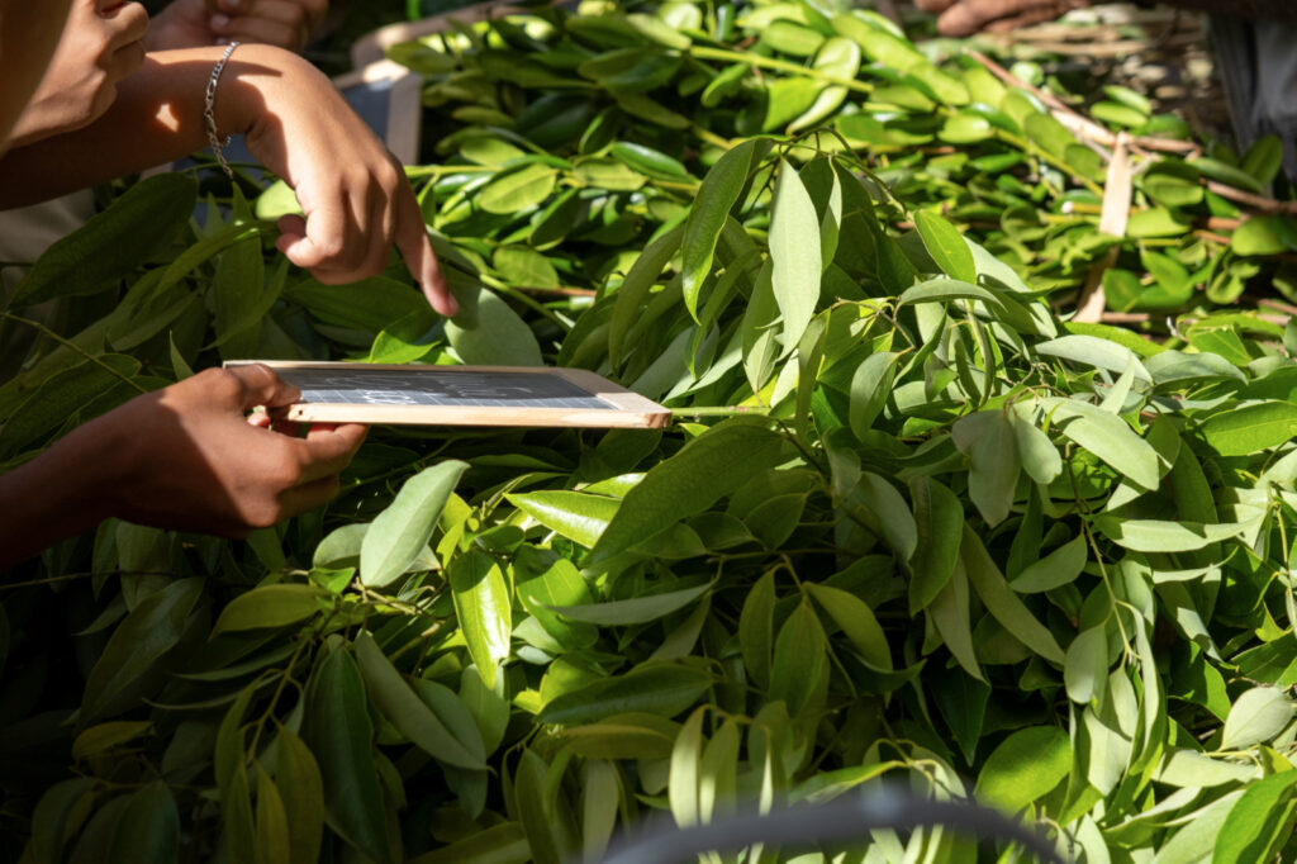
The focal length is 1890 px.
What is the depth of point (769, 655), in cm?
75.0
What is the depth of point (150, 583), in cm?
84.7
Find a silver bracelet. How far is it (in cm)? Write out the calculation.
Position in the image: (212, 112)
Endpoints: (226, 175), (231, 42)
Apparent size = √((231 - 226)² + (175 - 42)²) = 133 px
Physical size ≈ 6.5 cm
Distance from the camera = focal length × physical size / apparent size = 1890 × 6.5 / 133 = 92.4 cm
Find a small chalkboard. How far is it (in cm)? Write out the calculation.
Position in the image: (464, 395)
Endpoints: (226, 365), (669, 412)
Apparent size = √((669 - 226)² + (412 - 365)²) = 445 px
Physical size ≈ 19.2 cm
Distance from the camera = focal length × physical size / apparent size = 1890 × 19.2 / 445 = 81.5 cm
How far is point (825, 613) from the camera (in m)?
0.761
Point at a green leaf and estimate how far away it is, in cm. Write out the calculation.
Position in the image: (346, 754)
Endpoints: (328, 653), (367, 855)
Apparent size = √((367 - 328)² + (855 - 653)²) = 206 px
Physical size ≈ 8.3 cm
Distance from the camera = focal length × physical size / apparent size = 1890 × 8.3 / 206 = 76.2 cm
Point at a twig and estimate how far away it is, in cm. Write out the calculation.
Position in the image: (1078, 118)
Endpoints: (969, 53), (1197, 152)
Apparent size = √((1197 - 969)² + (152 - 53)²) = 249 px
Physical size ≈ 17.5 cm
Distance from the camera = focal length × physical size / apparent size = 1890 × 17.5 / 249 = 132.8 cm
